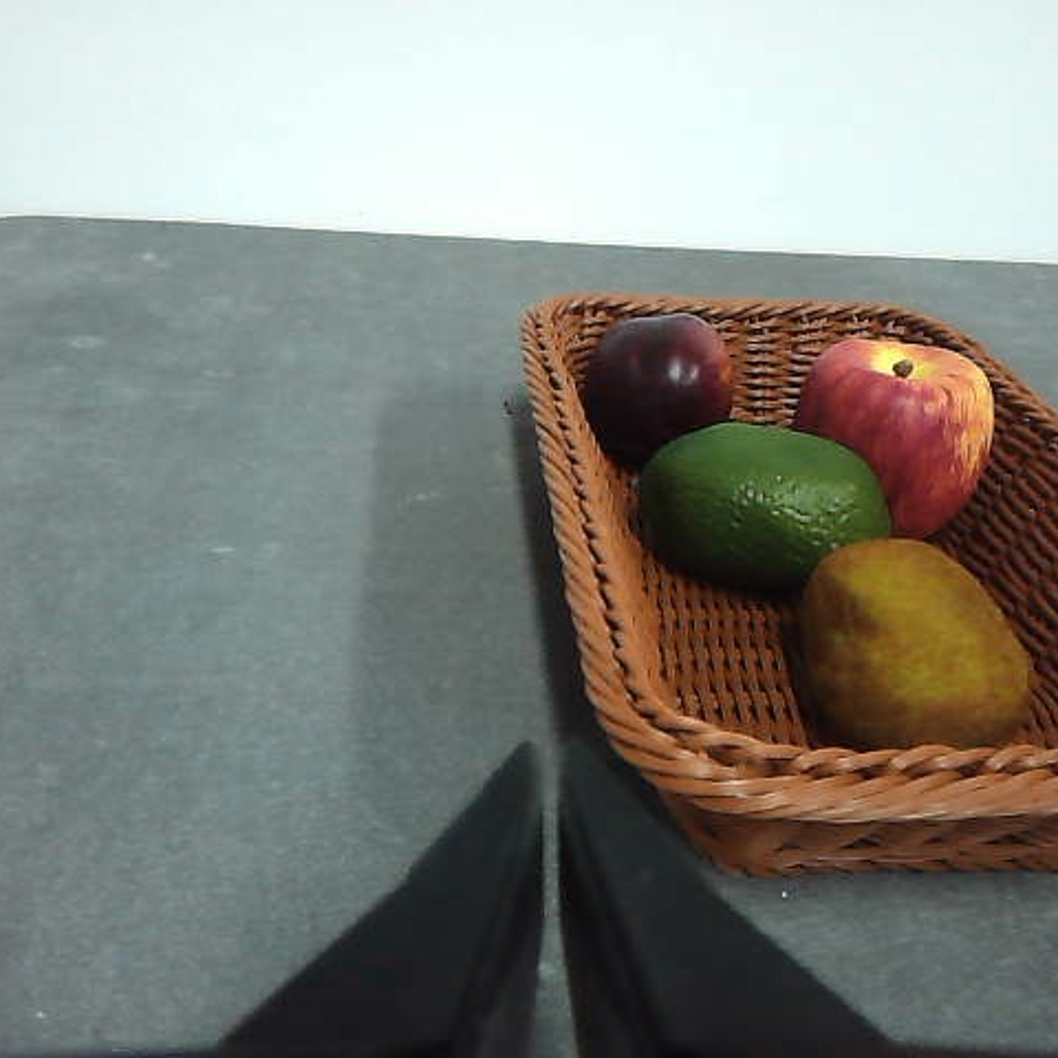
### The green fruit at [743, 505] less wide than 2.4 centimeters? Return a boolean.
false

